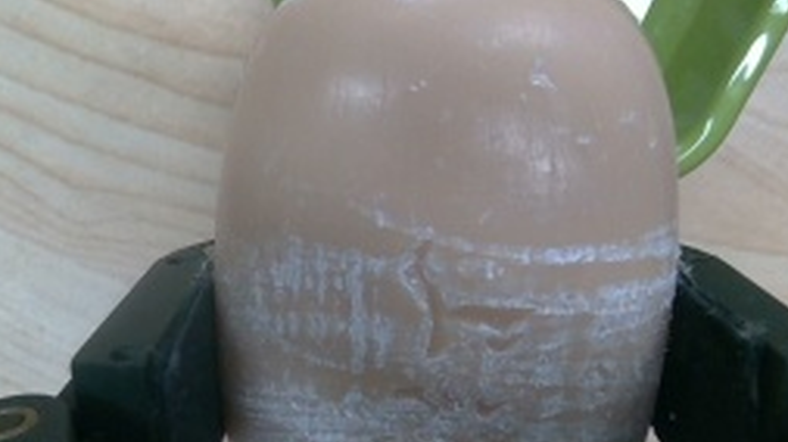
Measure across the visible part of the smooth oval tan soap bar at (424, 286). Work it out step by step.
True size: about 5.4 cm
Edges: (216, 286), (674, 286)
Size in the image = 674 - 216 = 458 px
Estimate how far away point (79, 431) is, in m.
0.07
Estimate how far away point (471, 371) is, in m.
0.07
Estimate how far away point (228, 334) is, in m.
0.08
